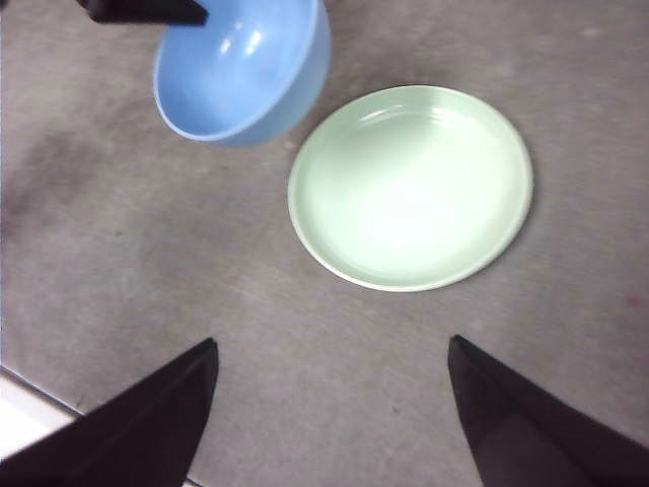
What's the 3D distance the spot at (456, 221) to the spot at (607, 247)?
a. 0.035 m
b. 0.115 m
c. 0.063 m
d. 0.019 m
b. 0.115 m
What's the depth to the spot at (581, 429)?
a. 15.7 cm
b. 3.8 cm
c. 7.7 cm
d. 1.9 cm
c. 7.7 cm
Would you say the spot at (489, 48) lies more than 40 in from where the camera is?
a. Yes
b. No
b. No
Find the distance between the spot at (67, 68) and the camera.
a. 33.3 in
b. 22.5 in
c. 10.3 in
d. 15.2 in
b. 22.5 in
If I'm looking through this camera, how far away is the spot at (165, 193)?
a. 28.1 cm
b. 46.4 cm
b. 46.4 cm
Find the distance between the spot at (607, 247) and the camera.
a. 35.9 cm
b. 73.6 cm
a. 35.9 cm
